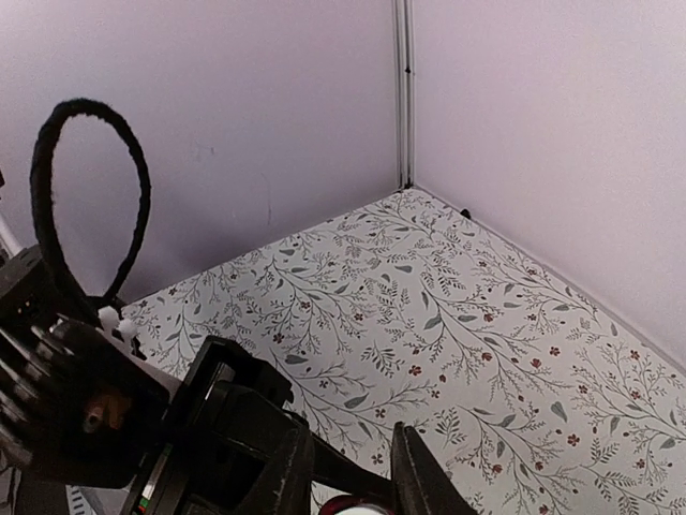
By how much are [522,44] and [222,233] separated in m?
0.67

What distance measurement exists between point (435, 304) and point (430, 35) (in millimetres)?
525

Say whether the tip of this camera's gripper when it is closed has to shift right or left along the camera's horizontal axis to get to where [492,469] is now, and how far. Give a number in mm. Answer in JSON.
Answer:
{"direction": "right", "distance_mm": 169}

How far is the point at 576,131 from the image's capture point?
1.528 feet

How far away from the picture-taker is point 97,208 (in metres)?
0.56

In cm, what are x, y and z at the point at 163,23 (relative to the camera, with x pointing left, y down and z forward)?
(29.5, -37.8, 46.2)

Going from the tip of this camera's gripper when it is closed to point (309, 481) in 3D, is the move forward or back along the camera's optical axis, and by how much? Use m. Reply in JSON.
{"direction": "back", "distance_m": 0.027}

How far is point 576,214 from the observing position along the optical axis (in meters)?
0.53

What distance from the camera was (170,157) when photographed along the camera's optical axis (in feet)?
1.94

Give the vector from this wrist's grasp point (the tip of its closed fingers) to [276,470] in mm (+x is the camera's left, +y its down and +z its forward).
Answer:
(16, -5, -24)

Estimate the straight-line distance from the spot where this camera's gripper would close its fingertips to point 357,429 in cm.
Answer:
35.6

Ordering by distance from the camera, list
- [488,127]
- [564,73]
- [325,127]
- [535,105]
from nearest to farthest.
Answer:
[564,73], [535,105], [488,127], [325,127]

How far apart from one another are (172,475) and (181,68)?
2.013ft

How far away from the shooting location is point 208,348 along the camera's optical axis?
143 mm

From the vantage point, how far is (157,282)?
694 mm

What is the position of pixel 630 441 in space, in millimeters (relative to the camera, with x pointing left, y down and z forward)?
(-370, 240, 328)

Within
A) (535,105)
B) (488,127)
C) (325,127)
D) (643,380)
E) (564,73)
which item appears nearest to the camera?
(643,380)

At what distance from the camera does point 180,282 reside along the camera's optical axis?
28.48 inches

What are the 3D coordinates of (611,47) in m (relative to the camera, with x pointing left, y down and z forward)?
(-0.368, -0.285, 0.352)

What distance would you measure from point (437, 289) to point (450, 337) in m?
0.10

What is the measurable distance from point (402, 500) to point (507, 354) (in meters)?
0.48

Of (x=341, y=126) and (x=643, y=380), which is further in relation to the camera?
(x=341, y=126)

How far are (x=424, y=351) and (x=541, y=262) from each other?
1.046 ft

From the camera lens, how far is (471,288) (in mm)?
583

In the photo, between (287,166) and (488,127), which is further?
(287,166)

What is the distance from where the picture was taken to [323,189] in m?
0.81

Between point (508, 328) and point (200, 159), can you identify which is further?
point (200, 159)
